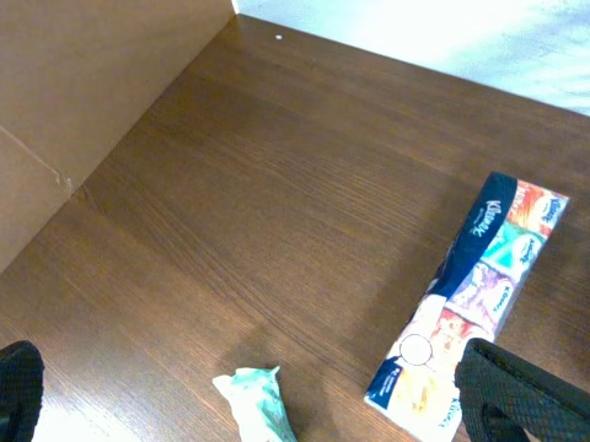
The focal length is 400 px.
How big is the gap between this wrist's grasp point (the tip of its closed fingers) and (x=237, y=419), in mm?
323

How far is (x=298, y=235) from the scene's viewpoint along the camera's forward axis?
492 millimetres

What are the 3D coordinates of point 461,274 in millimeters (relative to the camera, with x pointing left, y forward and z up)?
(-155, 384, -50)

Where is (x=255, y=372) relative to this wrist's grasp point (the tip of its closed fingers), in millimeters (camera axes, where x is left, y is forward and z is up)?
(31, 292, -114)

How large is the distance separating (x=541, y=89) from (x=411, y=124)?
15.5 cm

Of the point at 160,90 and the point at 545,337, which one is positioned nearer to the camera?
the point at 545,337

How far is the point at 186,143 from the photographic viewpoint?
58.8 centimetres

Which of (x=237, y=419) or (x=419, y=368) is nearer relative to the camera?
(x=419, y=368)

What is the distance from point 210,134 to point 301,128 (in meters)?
0.136

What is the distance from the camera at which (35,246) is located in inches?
21.60

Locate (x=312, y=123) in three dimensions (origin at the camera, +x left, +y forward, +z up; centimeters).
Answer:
(-2.4, 56.6, 13.7)

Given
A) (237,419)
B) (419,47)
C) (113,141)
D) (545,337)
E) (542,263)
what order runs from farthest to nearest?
(113,141) → (419,47) → (542,263) → (545,337) → (237,419)

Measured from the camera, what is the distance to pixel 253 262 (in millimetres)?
485

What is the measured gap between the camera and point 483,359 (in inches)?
3.22

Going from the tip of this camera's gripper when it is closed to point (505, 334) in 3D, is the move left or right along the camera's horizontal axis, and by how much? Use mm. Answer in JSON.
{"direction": "right", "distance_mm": 216}

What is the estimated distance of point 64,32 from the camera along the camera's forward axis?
47.1cm

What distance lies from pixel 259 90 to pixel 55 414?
0.581 meters

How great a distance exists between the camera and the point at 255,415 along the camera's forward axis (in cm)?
36.4

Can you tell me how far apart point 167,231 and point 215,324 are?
0.486 feet

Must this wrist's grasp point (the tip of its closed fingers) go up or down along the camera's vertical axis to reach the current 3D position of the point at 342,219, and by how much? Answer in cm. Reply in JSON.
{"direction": "up", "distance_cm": 3.6}

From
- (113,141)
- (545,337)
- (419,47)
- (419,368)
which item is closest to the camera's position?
(419,368)

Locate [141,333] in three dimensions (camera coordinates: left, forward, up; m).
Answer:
(0.184, 0.466, -0.135)

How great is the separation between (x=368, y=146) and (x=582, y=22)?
0.246 m

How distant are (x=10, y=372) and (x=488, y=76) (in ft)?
1.948

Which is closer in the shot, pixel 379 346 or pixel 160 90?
pixel 379 346

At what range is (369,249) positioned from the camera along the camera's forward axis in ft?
1.542

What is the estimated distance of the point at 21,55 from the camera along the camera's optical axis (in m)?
0.440
